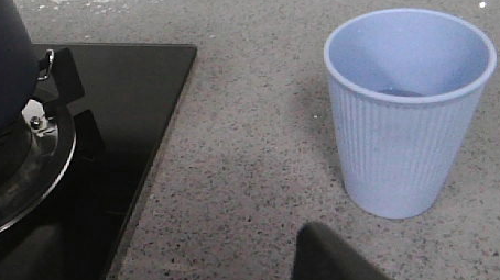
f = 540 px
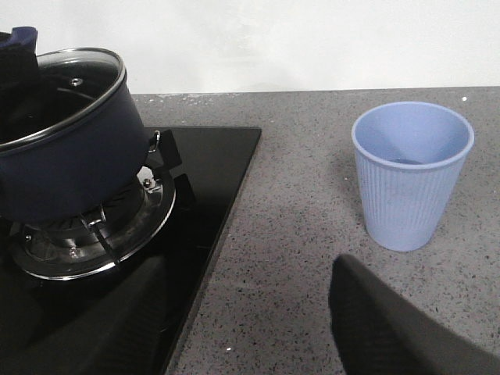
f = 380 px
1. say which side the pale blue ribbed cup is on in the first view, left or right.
Right
